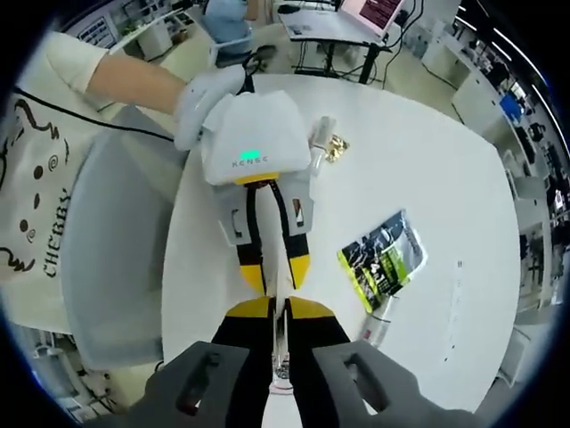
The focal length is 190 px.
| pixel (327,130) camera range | 312 mm |
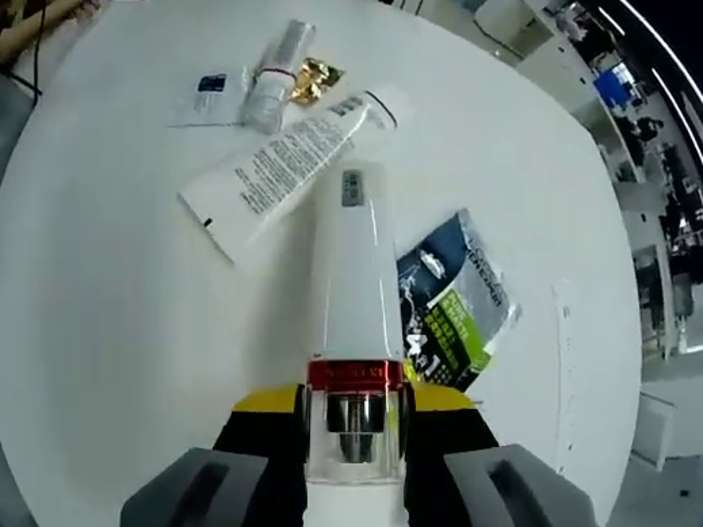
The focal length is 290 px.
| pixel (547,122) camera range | 425 mm |
